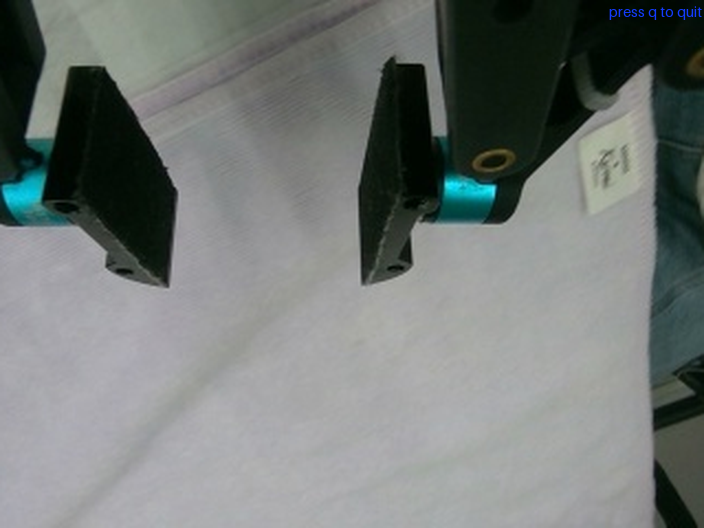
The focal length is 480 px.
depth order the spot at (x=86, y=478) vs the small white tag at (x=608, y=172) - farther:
spot at (x=86, y=478)
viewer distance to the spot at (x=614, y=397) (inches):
9
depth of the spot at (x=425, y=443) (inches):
9
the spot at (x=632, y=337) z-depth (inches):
8
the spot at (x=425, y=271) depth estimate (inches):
7
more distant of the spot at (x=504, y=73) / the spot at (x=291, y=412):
spot at (x=291, y=412)
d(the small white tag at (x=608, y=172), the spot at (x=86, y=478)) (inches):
9
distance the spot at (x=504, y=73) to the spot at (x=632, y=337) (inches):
8
